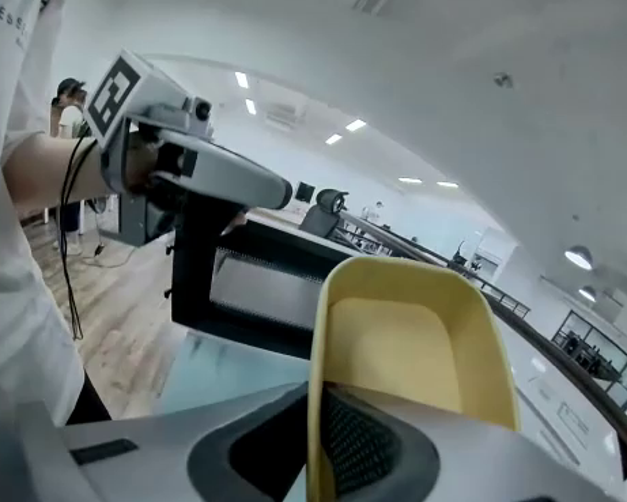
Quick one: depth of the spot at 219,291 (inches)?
Around 13.9 in.
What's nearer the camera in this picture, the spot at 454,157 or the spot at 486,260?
That's the spot at 454,157.
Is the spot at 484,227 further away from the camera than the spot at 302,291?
yes
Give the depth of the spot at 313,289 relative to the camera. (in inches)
Looks like 14.1 in.
